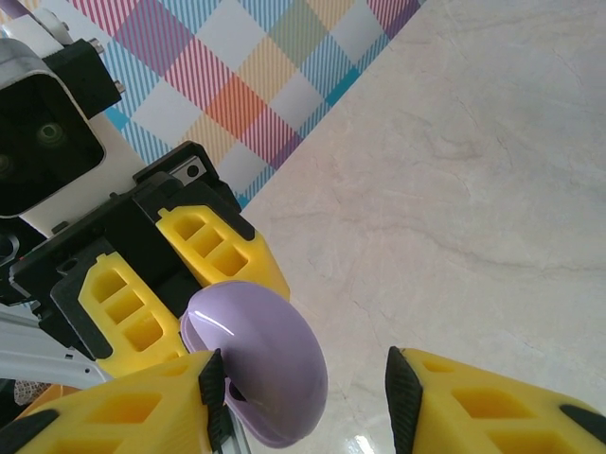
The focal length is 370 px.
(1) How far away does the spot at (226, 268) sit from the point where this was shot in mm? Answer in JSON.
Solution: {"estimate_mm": 133}
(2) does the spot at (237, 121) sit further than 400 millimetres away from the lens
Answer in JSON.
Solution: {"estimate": true}
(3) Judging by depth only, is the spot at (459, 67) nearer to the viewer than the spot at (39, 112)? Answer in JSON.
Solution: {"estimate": false}
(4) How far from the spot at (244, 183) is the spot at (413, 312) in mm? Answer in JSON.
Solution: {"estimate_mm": 475}
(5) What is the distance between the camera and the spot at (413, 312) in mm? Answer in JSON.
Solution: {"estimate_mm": 417}
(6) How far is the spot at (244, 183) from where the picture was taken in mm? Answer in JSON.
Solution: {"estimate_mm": 780}
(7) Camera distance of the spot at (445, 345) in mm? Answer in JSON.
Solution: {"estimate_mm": 379}
